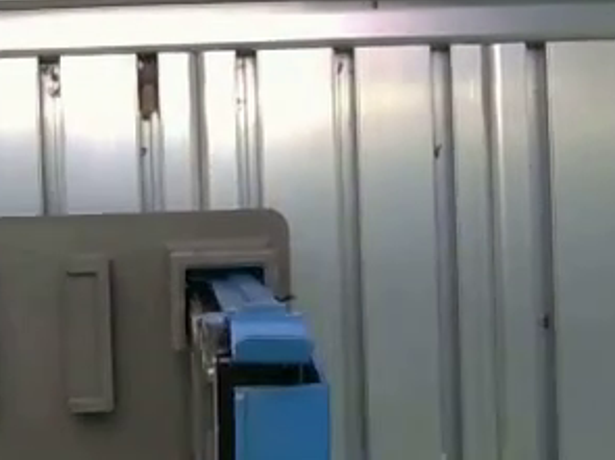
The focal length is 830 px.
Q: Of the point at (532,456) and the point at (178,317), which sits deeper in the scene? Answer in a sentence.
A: The more distant is the point at (532,456).
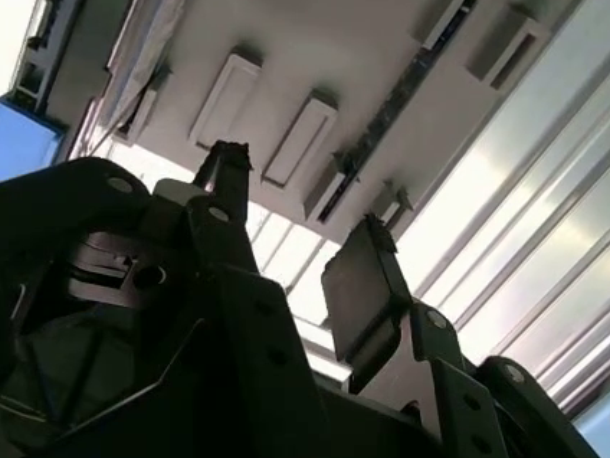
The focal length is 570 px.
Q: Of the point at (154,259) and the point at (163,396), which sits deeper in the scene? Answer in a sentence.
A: The more distant is the point at (154,259).
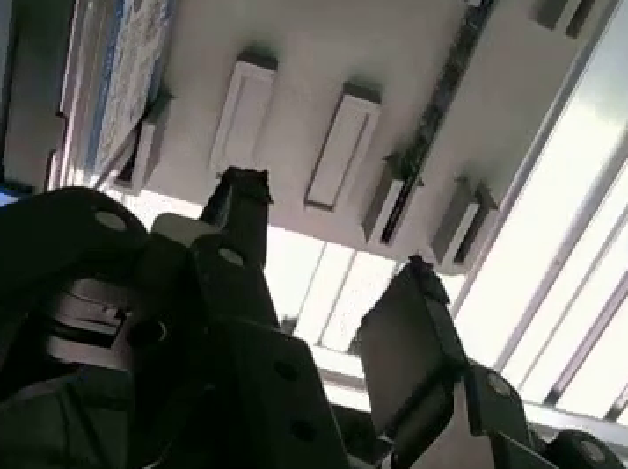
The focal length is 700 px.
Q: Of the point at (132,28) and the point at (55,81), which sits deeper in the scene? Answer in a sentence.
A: The more distant is the point at (132,28).
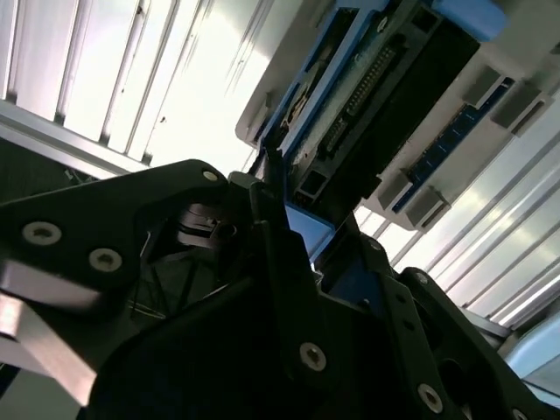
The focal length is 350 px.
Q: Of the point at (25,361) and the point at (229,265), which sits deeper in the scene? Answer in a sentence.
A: The more distant is the point at (229,265).
